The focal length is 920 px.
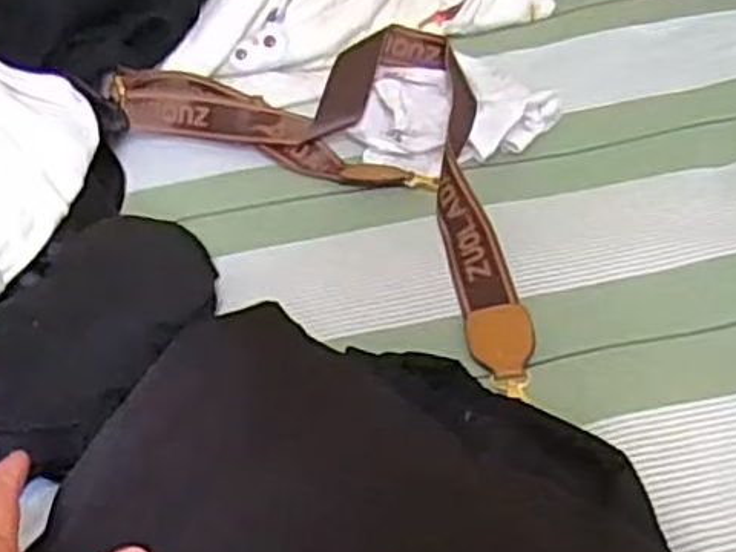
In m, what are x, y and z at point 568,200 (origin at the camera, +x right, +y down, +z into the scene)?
(0.144, -0.055, 0.665)

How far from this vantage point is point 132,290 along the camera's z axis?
57.8 cm

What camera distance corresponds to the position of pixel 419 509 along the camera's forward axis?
398 millimetres

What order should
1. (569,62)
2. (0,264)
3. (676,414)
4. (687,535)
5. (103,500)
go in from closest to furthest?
(103,500) < (687,535) < (676,414) < (0,264) < (569,62)

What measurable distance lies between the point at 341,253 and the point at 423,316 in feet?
0.299

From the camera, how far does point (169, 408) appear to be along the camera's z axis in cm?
43.8

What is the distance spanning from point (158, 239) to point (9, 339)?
0.131m

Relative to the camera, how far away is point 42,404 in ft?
1.655

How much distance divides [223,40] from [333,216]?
23.2cm

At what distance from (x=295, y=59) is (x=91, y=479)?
0.513 meters

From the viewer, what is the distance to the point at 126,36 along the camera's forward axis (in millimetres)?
804

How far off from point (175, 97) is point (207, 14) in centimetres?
10.0

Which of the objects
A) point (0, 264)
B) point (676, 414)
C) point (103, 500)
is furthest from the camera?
point (0, 264)

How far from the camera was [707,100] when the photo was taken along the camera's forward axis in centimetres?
78.3

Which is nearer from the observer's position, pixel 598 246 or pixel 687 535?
pixel 687 535

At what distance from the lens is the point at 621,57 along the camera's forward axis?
2.778 ft

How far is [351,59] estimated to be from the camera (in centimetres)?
77.2

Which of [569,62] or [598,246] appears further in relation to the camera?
[569,62]

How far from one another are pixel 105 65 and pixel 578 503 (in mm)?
579

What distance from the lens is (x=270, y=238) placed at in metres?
0.684

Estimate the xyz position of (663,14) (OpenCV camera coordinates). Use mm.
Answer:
(286, -254, 899)

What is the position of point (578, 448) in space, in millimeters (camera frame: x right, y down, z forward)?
(108, 88, 473)

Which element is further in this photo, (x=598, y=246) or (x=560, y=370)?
(x=598, y=246)
